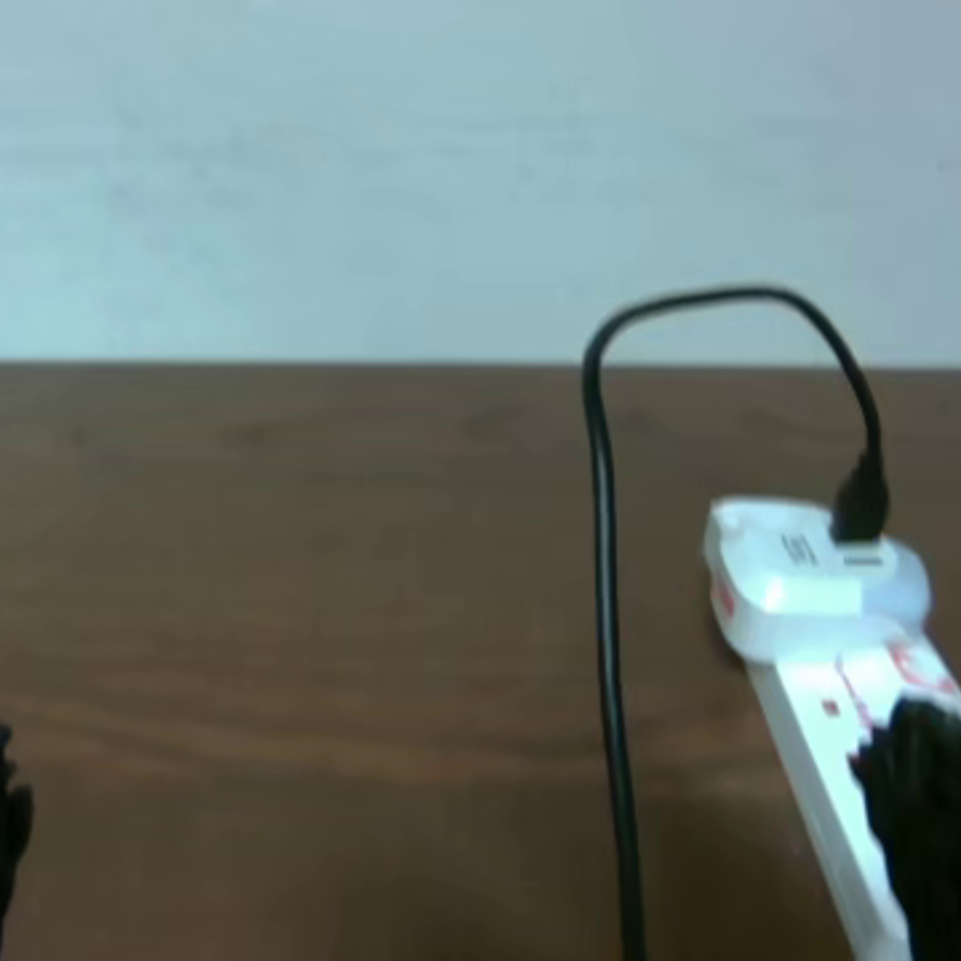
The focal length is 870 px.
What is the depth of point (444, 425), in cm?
52.0
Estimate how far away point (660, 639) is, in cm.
35.6
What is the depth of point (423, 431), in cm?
51.4
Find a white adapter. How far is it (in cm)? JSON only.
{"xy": [818, 596], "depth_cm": 29.6}
